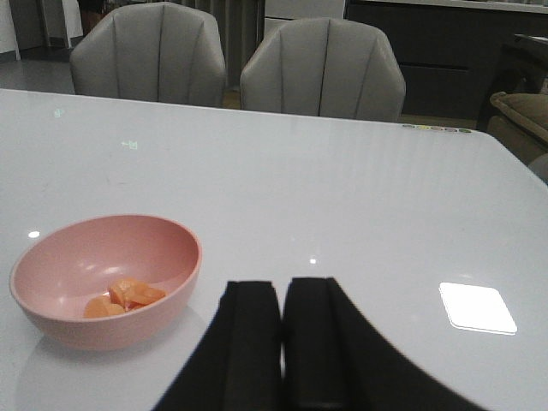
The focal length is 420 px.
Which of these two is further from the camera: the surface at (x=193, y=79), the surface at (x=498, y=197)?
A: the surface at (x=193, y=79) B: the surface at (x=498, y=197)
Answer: A: the surface at (x=193, y=79)
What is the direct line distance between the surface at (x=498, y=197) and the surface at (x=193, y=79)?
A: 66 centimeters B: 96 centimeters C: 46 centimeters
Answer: B: 96 centimeters
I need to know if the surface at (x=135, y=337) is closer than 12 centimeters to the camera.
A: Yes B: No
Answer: B: No
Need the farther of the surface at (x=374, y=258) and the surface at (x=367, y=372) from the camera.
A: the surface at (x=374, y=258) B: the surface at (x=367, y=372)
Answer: A: the surface at (x=374, y=258)
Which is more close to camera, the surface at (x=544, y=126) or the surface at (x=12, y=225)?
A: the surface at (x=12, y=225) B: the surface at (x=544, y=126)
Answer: A: the surface at (x=12, y=225)
